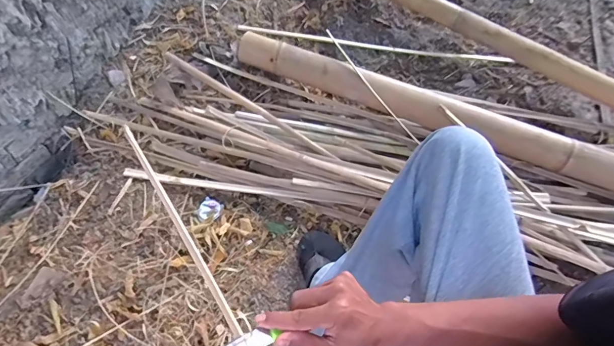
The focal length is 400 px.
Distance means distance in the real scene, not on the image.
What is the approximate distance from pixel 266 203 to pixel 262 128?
17.6 cm

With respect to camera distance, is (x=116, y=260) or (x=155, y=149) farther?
(x=155, y=149)

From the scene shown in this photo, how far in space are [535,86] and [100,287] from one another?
3.975 ft

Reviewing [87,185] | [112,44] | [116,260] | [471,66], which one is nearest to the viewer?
[116,260]

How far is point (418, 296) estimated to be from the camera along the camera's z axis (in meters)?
0.499

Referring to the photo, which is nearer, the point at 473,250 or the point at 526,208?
the point at 473,250

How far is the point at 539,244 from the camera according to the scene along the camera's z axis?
0.833 m

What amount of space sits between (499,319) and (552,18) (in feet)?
4.241

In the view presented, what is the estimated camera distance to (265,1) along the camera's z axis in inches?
46.36

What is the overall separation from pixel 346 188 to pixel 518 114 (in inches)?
21.68

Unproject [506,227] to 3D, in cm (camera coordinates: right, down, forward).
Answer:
(26.0, 7.1, 51.0)

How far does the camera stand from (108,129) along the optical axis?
932 millimetres

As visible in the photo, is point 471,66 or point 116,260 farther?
point 471,66

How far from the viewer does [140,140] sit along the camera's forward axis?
928mm

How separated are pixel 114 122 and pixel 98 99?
0.279ft

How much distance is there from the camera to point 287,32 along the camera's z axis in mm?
1139

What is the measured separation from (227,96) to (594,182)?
35.41 inches

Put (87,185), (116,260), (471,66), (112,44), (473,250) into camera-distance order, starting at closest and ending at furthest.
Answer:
(473,250) → (116,260) → (87,185) → (112,44) → (471,66)

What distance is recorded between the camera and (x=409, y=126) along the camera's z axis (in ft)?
3.199

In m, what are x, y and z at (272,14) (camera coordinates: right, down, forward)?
(-0.100, -0.453, 1.154)

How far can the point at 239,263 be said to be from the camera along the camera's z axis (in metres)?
0.827

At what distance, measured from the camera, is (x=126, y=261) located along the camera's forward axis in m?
0.785

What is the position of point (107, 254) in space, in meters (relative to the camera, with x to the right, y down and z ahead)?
(-0.394, 0.161, 0.785)
